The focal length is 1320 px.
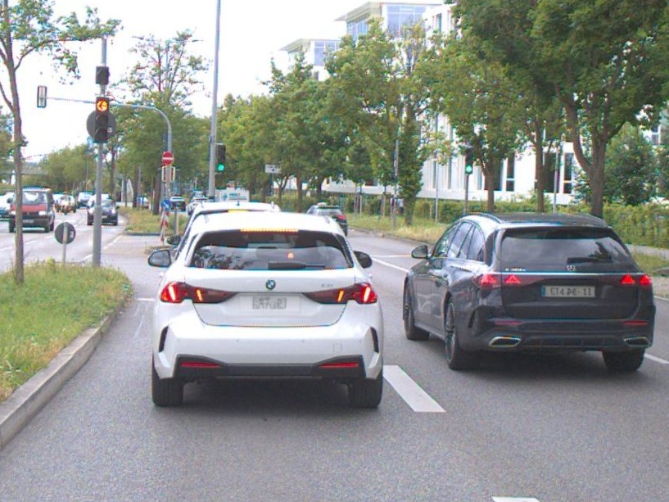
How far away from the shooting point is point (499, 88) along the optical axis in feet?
141

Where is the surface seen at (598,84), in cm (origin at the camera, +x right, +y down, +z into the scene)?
(686, -414, 3470)

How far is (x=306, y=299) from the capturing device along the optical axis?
9768 millimetres

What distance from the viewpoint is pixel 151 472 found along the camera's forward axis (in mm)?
7720

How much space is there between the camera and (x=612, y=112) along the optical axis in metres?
36.5

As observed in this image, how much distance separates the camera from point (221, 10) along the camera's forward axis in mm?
41789

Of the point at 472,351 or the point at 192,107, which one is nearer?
the point at 472,351

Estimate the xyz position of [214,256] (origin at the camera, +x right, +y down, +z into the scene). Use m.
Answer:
(-0.90, 0.04, 9.80)

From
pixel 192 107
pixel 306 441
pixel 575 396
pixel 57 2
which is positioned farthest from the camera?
pixel 192 107

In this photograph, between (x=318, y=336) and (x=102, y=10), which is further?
(x=102, y=10)

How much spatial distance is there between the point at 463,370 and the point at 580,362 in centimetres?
141

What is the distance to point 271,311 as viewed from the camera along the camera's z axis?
9777mm

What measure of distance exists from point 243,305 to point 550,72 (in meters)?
27.2

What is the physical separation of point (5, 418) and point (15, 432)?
14 cm

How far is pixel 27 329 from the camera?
1342 centimetres

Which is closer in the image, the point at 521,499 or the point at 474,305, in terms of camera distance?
the point at 521,499

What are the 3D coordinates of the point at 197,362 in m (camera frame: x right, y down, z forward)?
(-1.01, 0.78, 9.70)

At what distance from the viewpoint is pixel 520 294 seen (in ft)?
37.6

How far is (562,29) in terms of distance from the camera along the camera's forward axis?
23.0m

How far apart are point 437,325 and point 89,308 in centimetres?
450

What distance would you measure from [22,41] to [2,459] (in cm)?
1179

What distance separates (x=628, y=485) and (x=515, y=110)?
113 ft

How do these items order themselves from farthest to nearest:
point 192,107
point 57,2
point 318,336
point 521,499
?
point 192,107 > point 57,2 > point 318,336 > point 521,499
